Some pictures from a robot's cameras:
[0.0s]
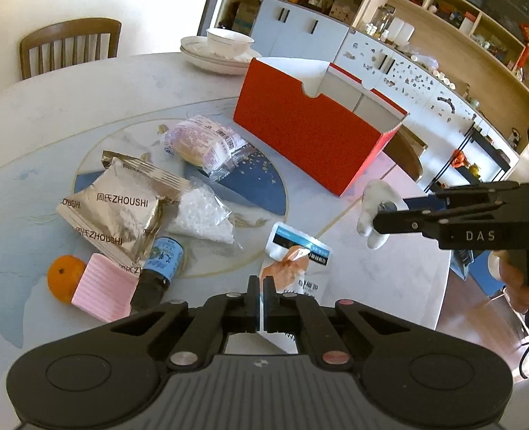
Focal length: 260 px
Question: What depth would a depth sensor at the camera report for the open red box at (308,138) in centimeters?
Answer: 33.2 cm

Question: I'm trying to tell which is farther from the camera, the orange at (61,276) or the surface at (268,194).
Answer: the surface at (268,194)

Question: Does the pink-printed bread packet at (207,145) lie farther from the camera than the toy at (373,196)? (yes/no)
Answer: yes

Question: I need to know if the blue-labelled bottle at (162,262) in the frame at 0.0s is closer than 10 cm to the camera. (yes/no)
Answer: no

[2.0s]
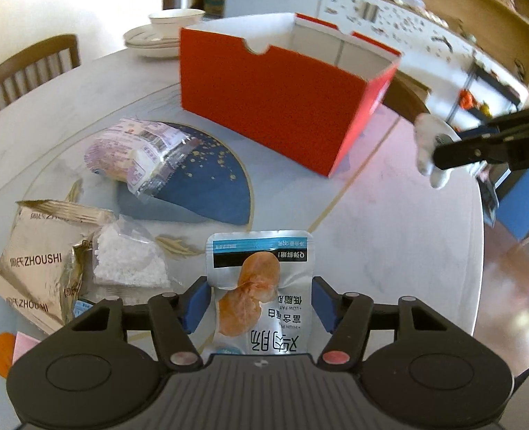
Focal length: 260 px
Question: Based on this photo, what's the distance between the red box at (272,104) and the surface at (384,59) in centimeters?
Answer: 28.2 cm

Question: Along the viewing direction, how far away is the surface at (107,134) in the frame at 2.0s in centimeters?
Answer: 19.0 cm

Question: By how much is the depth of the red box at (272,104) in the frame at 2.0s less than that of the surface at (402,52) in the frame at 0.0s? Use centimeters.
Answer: 131.5 cm

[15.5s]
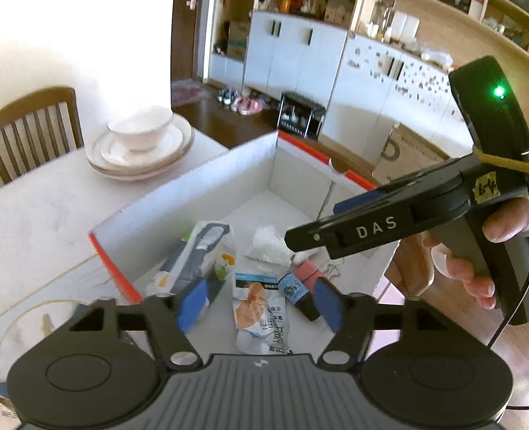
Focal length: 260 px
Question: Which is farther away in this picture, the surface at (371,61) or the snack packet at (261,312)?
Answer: the surface at (371,61)

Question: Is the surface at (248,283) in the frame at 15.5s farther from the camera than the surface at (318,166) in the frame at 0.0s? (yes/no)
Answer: no

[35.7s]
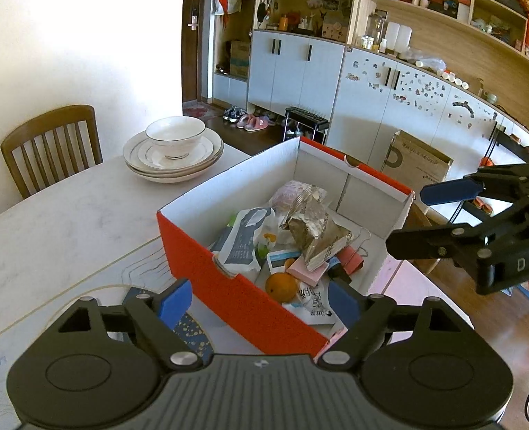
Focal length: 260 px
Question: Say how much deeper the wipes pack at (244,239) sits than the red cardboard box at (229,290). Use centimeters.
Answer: 6.4 cm

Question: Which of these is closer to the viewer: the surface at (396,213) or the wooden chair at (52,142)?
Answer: the surface at (396,213)

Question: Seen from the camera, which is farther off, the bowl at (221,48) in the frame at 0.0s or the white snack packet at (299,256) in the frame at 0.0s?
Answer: the bowl

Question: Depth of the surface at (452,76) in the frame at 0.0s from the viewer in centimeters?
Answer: 145.0 cm

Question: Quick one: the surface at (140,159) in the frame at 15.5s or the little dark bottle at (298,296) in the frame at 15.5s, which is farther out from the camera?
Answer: the surface at (140,159) in the frame at 15.5s

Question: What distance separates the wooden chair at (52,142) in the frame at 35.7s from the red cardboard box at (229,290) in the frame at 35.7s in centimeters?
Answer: 110.2 cm

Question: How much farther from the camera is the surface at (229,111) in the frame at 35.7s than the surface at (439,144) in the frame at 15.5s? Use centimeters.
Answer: 124.0 cm

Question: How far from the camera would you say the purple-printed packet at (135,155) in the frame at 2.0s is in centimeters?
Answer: 18.5 cm

